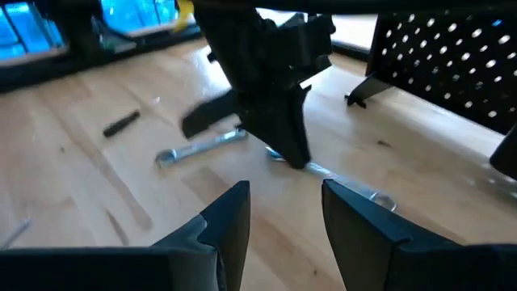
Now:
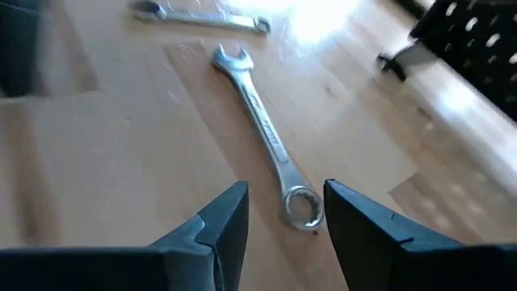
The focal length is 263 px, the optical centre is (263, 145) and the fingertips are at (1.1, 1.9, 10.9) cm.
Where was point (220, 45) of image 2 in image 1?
[218, 161]
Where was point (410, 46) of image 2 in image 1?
[363, 81]
